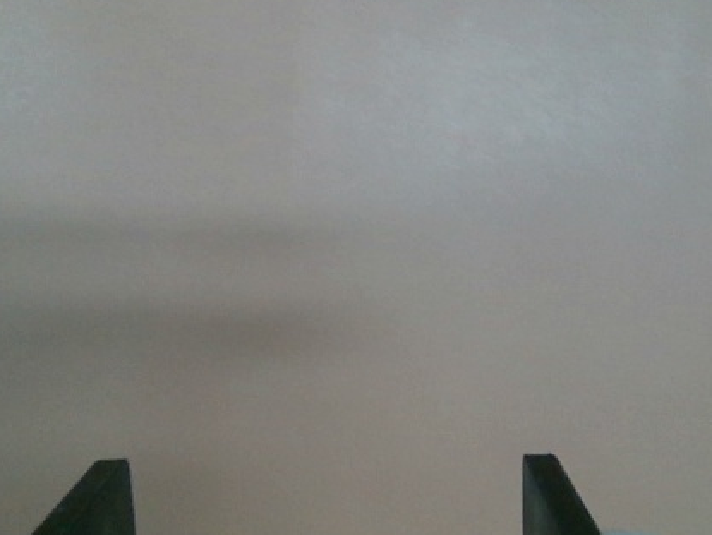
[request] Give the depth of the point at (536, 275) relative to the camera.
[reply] Approximately 59.0 cm.
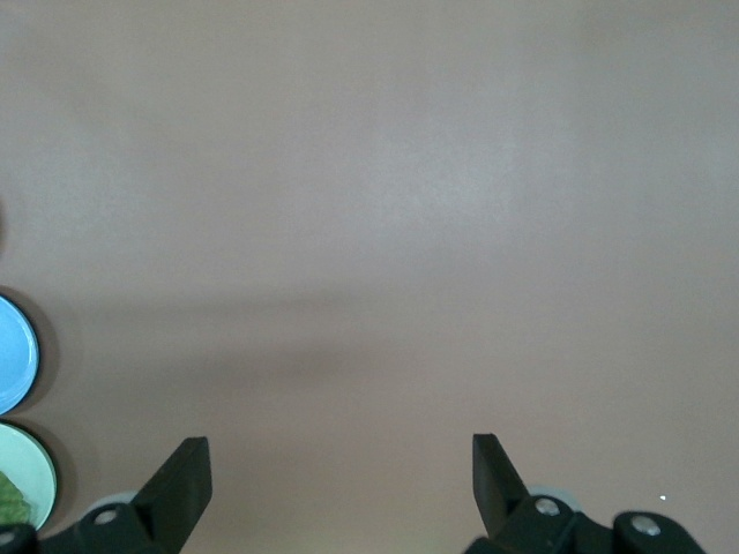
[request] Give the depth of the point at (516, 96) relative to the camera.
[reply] Approximately 60.9 cm.
